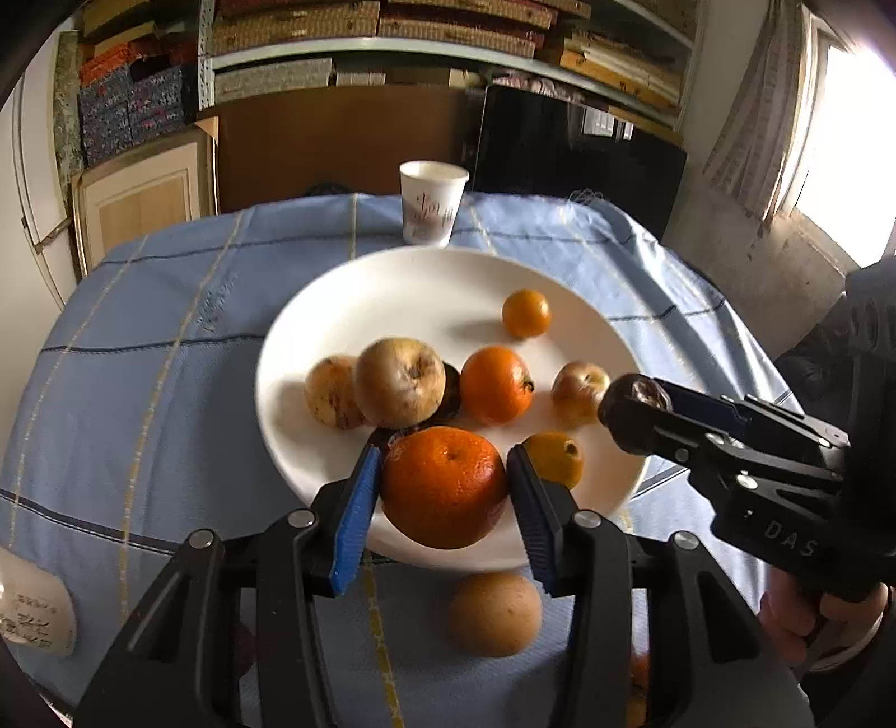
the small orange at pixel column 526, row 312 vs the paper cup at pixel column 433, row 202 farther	The paper cup.
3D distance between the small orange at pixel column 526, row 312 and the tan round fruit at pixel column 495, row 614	20 cm.
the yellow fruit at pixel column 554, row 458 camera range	16 cm.
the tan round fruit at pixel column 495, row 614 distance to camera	12 cm.
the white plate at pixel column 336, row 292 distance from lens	25 cm.
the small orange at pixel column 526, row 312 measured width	4 cm.
